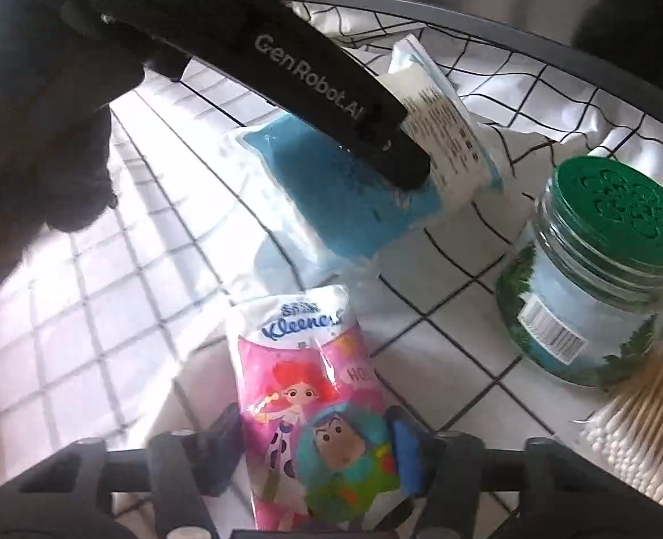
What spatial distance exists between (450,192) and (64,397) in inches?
8.19

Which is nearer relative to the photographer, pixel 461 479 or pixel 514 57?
pixel 461 479

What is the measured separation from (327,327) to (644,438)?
0.463ft

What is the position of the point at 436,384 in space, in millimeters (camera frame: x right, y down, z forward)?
(46, 49, 175)

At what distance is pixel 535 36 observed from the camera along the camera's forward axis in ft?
0.730

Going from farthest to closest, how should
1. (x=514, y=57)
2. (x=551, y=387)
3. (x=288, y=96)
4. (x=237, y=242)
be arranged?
1. (x=514, y=57)
2. (x=237, y=242)
3. (x=551, y=387)
4. (x=288, y=96)

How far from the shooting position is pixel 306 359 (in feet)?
0.401

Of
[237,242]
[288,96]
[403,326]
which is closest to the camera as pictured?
[288,96]

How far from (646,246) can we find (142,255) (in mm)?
269

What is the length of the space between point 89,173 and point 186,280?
124 mm

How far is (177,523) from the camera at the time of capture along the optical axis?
2.17 inches

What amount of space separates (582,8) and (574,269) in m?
0.177

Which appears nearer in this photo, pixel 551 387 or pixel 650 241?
pixel 650 241

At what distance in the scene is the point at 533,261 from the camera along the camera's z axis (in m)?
0.155

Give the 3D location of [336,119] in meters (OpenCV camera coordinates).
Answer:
(0.002, -0.038, 0.104)

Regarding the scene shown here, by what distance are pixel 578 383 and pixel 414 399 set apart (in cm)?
7.4

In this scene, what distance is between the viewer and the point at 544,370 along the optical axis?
16.5 centimetres

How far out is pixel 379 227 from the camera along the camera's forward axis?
0.563ft

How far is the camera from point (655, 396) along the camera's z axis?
0.141 m

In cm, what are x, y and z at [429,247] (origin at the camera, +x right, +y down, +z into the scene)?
(5.4, -1.3, 23.0)

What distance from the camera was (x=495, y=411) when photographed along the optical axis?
0.534 ft

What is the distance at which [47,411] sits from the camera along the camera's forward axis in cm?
16.9

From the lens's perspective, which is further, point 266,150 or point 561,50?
point 561,50
